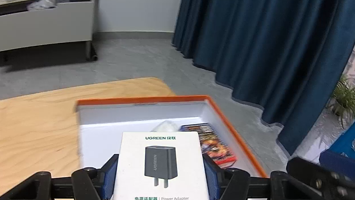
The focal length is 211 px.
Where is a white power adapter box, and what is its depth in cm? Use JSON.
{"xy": [158, 172], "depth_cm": 11.3}
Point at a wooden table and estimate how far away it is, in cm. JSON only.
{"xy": [19, 130], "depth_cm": 29.6}
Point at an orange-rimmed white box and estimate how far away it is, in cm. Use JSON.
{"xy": [235, 132], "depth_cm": 31.2}
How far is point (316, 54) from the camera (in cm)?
76.4
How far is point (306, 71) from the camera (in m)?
0.830
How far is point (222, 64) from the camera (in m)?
1.307
